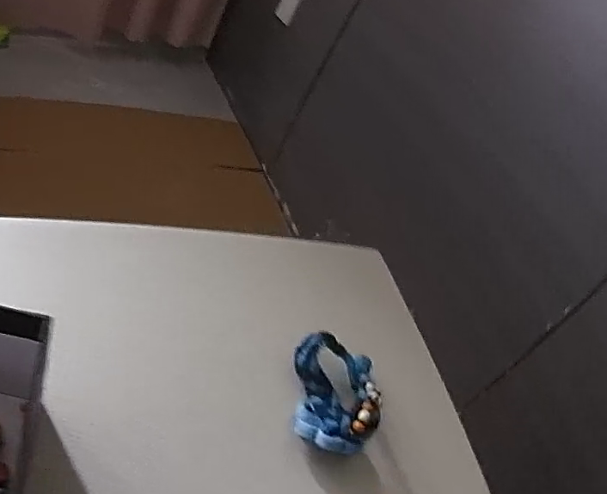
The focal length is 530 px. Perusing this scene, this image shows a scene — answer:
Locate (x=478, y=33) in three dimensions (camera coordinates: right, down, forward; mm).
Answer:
(273, -345, 753)

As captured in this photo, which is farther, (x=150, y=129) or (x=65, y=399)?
(x=150, y=129)

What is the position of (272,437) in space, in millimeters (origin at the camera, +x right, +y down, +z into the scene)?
(-14, 91, 242)

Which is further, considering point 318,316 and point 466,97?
point 466,97

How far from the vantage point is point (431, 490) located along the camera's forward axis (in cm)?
25.7

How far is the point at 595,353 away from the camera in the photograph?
21.79 inches

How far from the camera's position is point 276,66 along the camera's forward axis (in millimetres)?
1289

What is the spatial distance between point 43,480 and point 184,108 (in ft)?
4.322

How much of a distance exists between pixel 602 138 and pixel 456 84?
273 millimetres

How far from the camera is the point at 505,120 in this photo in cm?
70.5

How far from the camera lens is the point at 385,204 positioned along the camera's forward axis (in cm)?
91.0

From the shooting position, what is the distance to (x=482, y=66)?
74.7cm

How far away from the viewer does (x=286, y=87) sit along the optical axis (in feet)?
4.060

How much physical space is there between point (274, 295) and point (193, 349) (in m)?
0.070

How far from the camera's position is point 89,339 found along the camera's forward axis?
0.779 feet

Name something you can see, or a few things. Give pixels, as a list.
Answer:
- blue braided bracelet (332,404)

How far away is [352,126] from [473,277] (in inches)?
16.32

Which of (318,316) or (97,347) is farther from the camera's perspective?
(318,316)
